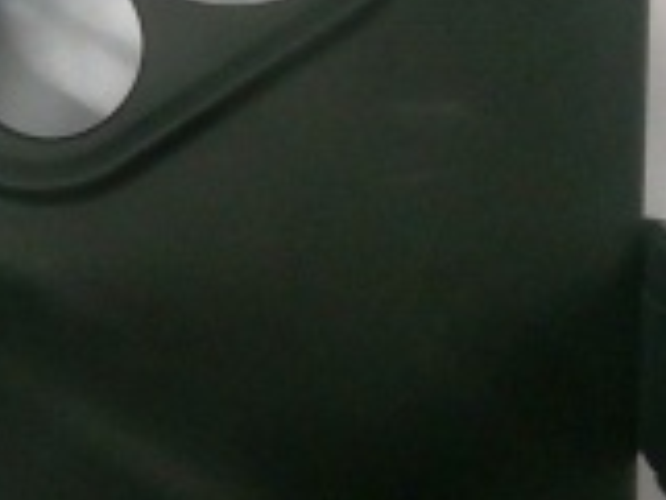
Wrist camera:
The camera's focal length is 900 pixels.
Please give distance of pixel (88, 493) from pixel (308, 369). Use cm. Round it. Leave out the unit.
2
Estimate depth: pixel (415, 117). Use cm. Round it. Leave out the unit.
8
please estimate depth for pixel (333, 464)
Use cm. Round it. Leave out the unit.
8
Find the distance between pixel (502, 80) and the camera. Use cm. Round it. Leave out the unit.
8
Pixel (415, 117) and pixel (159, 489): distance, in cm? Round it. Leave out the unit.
4
